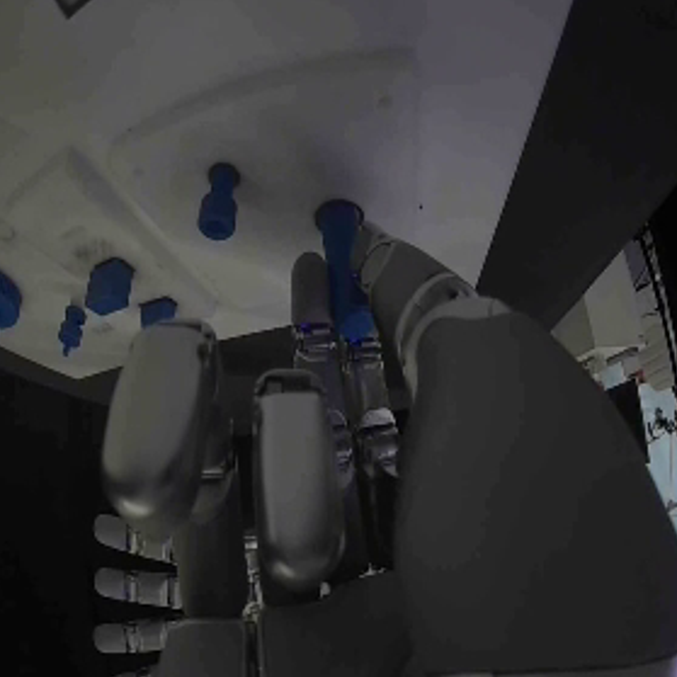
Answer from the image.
Query: What's the depth of the spot at pixel <289, 69> in this frame, in metres? Answer in a sentence.
Result: It's roughly 0.090 m from the lens.
Query: Is the spot at pixel <190, 289> or is the spot at pixel <530, 209> the farther one from the camera? Answer in a sentence.
Result: The spot at pixel <190, 289> is the more distant one.
Query: For this image, determine the depth of the spot at pixel <251, 129>. In metres, please. Answer in a sentence.
Result: It's roughly 0.105 m from the lens.
Query: the spot at pixel <501, 197> vs the spot at pixel <505, 263>, which is further away
Answer in a sentence.
Result: The spot at pixel <505, 263> sits farther back.
Query: How far away does the spot at pixel <340, 144> sit from the point where this was shot, in metres? Tell me briefly.
Result: Close to 0.113 m.
Query: Taking depth into account, what's the distance between the spot at pixel <251, 129> and the spot at pixel <289, 69>, in metres? Answer in a sentence.
Result: It comes to 0.022 m.
